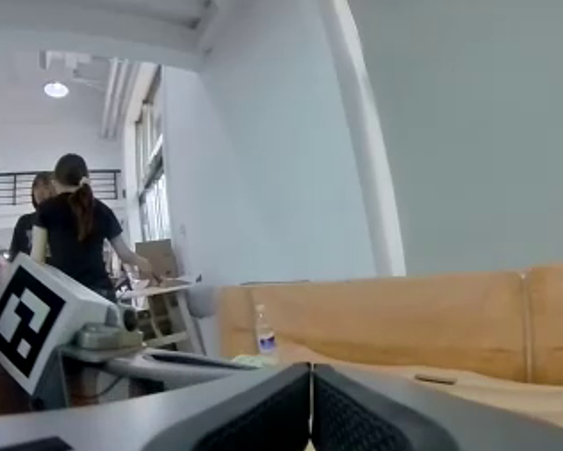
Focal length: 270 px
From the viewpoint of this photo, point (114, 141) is 700.8 centimetres away.
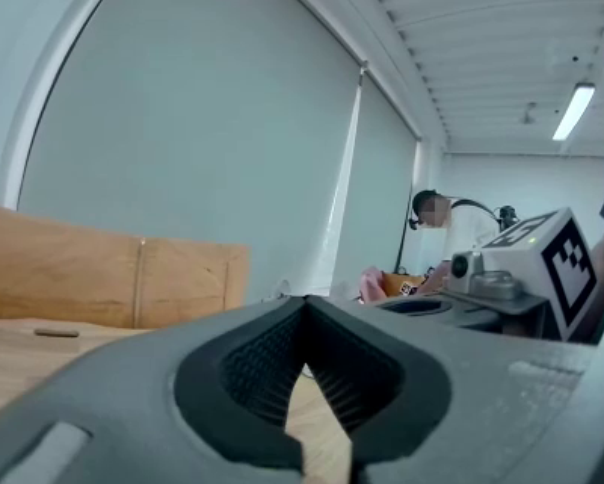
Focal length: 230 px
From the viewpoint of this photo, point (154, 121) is 71.7 centimetres away.
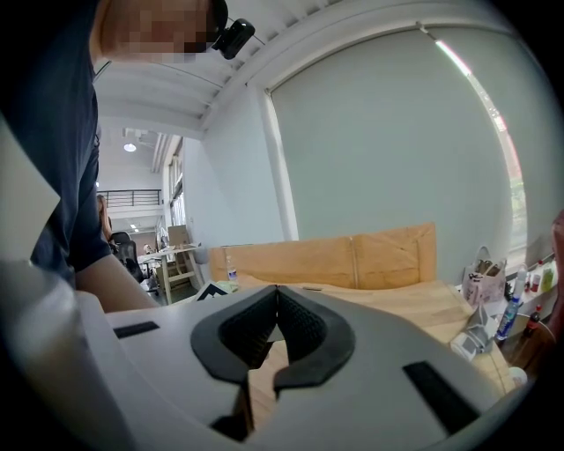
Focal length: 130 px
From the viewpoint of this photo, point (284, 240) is 95.0 centimetres away.
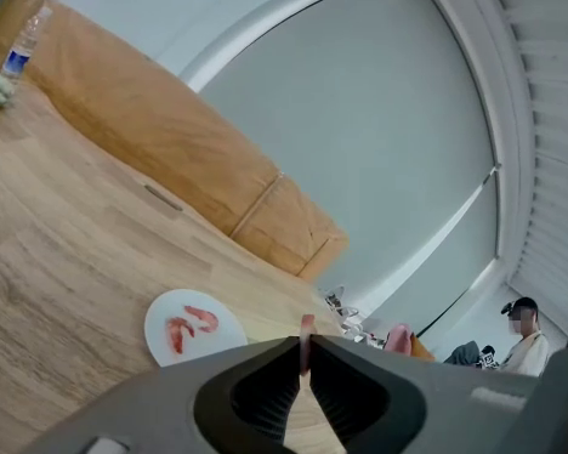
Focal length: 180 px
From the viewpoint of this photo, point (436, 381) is 3.9 centimetres away.
